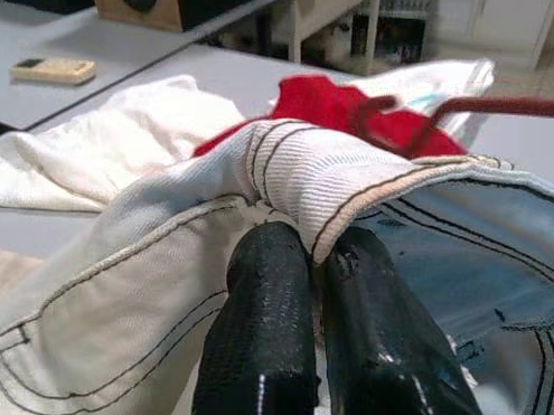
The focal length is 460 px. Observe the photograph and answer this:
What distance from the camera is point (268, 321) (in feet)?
0.21

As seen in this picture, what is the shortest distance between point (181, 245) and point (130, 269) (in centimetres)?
1.6

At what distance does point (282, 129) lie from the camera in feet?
0.35

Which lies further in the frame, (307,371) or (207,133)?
(207,133)

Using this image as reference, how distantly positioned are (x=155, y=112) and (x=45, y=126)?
6.09 inches

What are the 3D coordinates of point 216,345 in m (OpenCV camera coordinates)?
(-0.008, 0.019, 0.062)

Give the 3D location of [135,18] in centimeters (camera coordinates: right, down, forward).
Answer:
(-25.0, -33.5, 80.8)

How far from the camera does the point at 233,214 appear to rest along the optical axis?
0.398ft

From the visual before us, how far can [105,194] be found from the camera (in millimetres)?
418

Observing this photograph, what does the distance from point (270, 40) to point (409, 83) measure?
0.58m

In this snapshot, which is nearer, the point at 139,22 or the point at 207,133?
the point at 207,133

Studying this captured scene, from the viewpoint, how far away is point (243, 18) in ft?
2.78

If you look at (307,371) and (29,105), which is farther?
(29,105)

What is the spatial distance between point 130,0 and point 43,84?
10.09 inches

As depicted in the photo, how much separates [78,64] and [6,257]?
37.4 centimetres

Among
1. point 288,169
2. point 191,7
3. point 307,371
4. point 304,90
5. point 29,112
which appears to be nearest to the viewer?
point 307,371

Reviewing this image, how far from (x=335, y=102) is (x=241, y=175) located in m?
0.27

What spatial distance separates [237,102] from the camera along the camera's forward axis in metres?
0.58

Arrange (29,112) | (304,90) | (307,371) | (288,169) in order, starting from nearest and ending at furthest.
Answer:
(307,371) → (288,169) → (304,90) → (29,112)

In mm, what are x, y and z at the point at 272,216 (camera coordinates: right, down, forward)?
(-1, 2, 106)

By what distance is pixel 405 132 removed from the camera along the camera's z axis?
0.44 meters

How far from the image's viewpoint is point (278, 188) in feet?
0.32

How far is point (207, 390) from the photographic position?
0.193 ft
